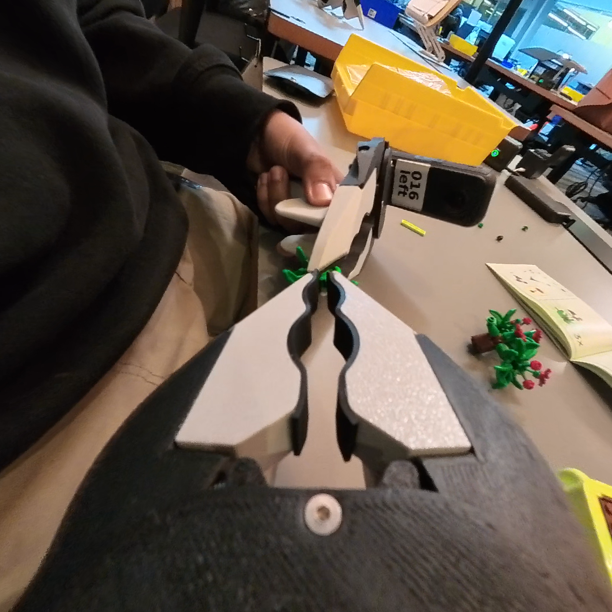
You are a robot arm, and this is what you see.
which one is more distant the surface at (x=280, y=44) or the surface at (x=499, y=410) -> the surface at (x=280, y=44)
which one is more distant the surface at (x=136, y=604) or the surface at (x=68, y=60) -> the surface at (x=68, y=60)
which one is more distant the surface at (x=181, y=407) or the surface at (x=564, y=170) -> the surface at (x=564, y=170)
